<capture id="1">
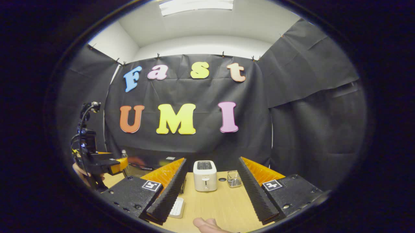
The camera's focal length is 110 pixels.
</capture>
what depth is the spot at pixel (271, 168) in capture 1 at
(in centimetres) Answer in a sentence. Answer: It's 83.9 centimeters away.
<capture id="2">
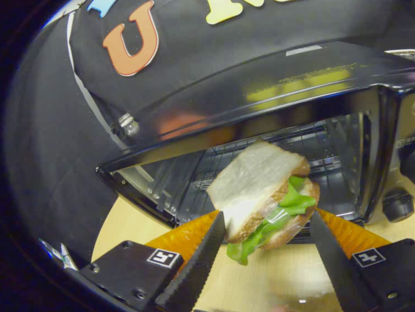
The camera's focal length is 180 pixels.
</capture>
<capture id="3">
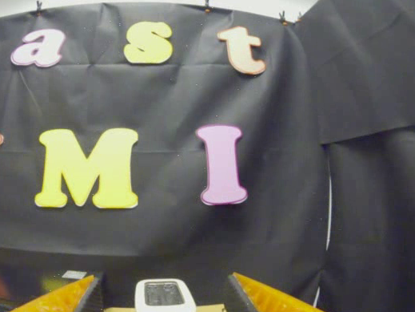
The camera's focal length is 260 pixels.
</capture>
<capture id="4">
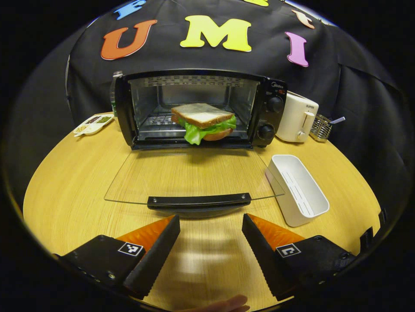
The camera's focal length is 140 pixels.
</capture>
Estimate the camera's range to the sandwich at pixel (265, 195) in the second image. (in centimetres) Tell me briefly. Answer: Roughly 13.1 centimeters.
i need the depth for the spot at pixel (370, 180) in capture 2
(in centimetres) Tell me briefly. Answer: 9.2 centimeters, roughly.
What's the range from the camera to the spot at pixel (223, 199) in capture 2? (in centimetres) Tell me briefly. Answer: 16.4 centimeters or so.
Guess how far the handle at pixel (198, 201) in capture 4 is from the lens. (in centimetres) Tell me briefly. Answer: Close to 15.9 centimeters.
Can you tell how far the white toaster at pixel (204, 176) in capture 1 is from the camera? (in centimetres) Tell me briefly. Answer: About 46.0 centimeters from the camera.
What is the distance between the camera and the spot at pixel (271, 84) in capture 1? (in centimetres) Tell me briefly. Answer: About 87.2 centimeters from the camera.
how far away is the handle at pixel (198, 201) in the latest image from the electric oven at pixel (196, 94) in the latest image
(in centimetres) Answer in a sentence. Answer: That's roughly 39.1 centimeters.
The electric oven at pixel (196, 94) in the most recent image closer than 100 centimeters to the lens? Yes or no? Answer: Yes
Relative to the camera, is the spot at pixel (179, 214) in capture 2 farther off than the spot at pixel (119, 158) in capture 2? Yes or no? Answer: Yes
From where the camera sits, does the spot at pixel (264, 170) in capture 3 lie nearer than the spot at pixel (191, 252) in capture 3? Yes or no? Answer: No
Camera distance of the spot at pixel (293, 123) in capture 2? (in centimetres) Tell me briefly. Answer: Depth: 8.3 centimeters.
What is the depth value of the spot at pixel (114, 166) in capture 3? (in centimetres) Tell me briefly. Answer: Maybe 83.3 centimeters.
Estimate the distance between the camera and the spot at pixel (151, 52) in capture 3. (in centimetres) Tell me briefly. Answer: 94.8 centimeters.
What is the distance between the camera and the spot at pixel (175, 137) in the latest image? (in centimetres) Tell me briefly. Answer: Close to 29.3 centimeters.
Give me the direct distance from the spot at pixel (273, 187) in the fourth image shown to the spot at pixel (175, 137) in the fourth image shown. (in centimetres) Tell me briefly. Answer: Around 23.0 centimeters.
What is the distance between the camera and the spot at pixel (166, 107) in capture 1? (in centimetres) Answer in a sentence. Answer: It's 91.6 centimeters away.
